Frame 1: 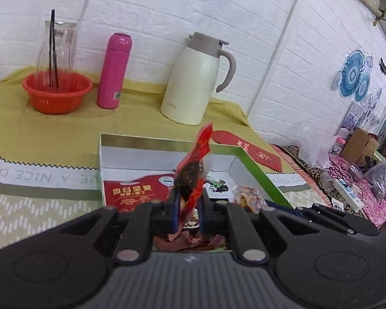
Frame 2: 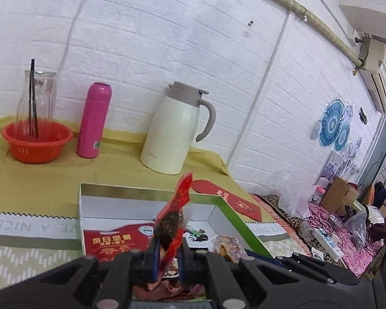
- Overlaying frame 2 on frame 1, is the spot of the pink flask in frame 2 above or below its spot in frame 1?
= below
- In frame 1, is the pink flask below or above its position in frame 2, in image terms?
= above
